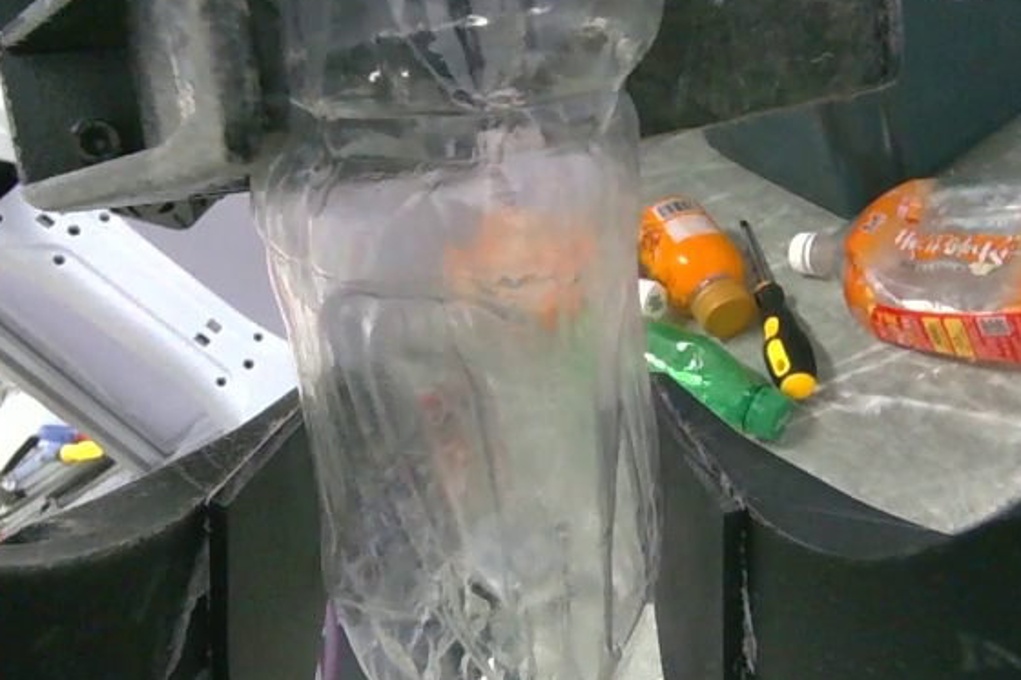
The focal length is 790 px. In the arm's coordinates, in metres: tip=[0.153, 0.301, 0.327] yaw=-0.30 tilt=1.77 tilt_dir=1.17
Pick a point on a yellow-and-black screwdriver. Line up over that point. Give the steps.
Yellow-and-black screwdriver: at (786, 343)
Spot straight below the gripper: below the image
Gap right in the image ≈ 0.052 m
Gap up in the image ≈ 0.276 m
Image right, in the arm's axes = (cos(yaw), sin(yaw)) = (cos(-0.30), sin(-0.30)) = (0.955, -0.296)
Image up, in the arm's axes = (-sin(yaw), cos(yaw)) = (0.296, 0.955)
Move = gap right × image right + gap up × image up = 0.052 × (0.955, -0.296) + 0.276 × (0.296, 0.955) = (0.131, 0.248) m
Goal = tip + move = (0.153, 0.301) + (0.131, 0.248) = (0.284, 0.549) m
Distance to move = √(0.131² + 0.248²) = 0.280 m
Lined up to begin with (within 0.02 m)? 0.280 ≥ 0.02, so no
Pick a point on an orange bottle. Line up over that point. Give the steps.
Orange bottle: at (690, 257)
Spot straight below the gripper: below the image
Gap right in the image ≈ 0.011 m
Gap up in the image ≈ 0.361 m
Image right, in the arm's axes = (cos(yaw), sin(yaw)) = (cos(-0.30), sin(-0.30)) = (0.955, -0.296)
Image up, in the arm's axes = (-sin(yaw), cos(yaw)) = (0.296, 0.955)
Move = gap right × image right + gap up × image up = 0.011 × (0.955, -0.296) + 0.361 × (0.296, 0.955) = (0.117, 0.341) m
Goal = tip + move = (0.153, 0.301) + (0.117, 0.341) = (0.270, 0.642) m
Distance to move = √(0.117² + 0.341²) = 0.361 m
Lined up to begin with (within 0.02 m)? 0.361 ≥ 0.02, so no
